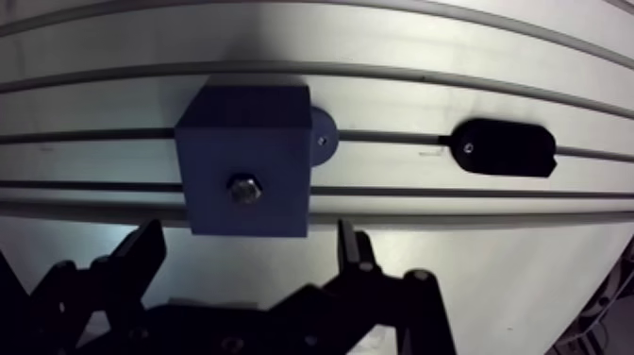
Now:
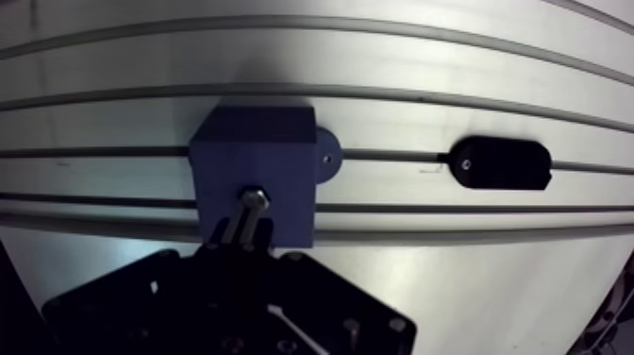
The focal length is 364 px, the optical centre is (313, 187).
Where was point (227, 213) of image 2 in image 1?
[216, 202]
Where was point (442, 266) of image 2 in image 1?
[440, 251]
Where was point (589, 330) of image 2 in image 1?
[583, 315]
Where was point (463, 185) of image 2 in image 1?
[465, 169]
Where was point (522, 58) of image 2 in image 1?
[530, 39]
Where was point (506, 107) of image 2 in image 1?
[511, 89]
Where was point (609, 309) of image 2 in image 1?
[605, 294]
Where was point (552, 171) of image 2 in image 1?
[556, 156]
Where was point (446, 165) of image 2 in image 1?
[448, 148]
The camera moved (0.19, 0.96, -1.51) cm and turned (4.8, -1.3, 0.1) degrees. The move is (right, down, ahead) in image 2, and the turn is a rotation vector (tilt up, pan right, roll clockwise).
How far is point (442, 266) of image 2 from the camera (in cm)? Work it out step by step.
In image 1: (440, 251)
Lens distortion: too large to triangulate
Estimated depth ≈ 33.0 cm
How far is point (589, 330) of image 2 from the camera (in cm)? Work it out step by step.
In image 1: (583, 315)
Lens distortion: too large to triangulate
Estimated depth ≈ 42.0 cm
